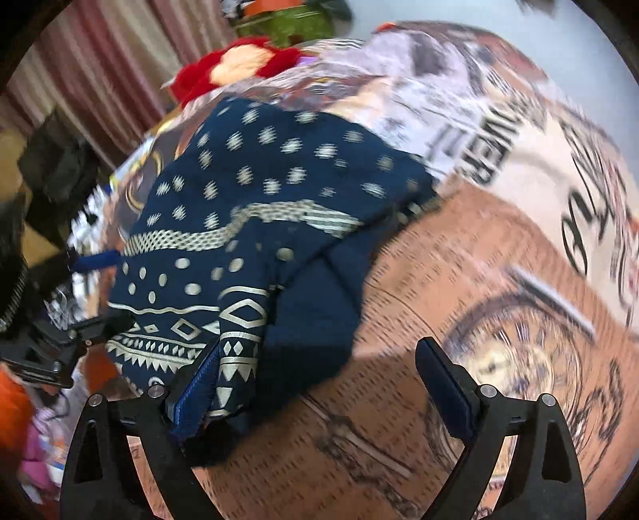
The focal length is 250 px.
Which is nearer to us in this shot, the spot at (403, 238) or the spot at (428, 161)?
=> spot at (403, 238)
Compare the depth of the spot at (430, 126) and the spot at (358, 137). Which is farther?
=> spot at (430, 126)
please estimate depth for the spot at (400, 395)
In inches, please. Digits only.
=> 4.8
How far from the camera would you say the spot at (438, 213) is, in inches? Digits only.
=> 7.4
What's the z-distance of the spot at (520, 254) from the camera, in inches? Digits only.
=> 5.8
